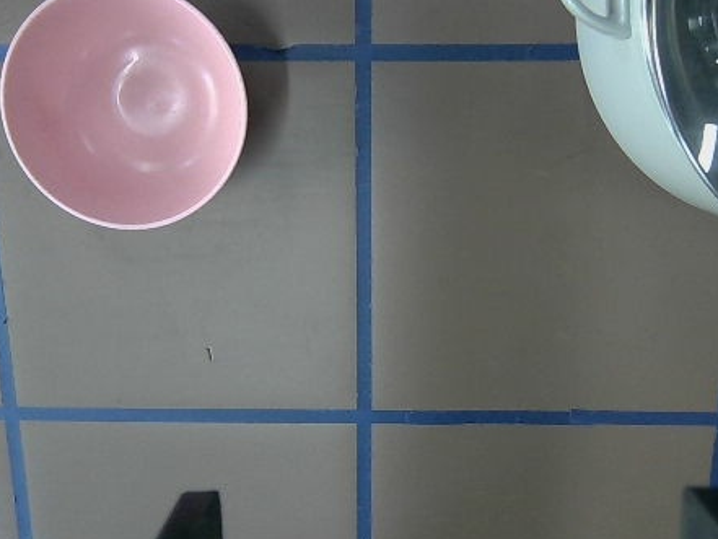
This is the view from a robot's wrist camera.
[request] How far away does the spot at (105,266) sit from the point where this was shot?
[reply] 49.3 cm
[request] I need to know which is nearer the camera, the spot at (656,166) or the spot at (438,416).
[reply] the spot at (656,166)
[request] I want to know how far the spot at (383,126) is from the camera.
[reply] 45.8 cm
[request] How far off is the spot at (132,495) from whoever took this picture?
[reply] 53.6 cm
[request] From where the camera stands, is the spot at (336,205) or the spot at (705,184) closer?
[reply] the spot at (705,184)
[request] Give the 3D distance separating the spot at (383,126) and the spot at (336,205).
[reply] 5.8 cm
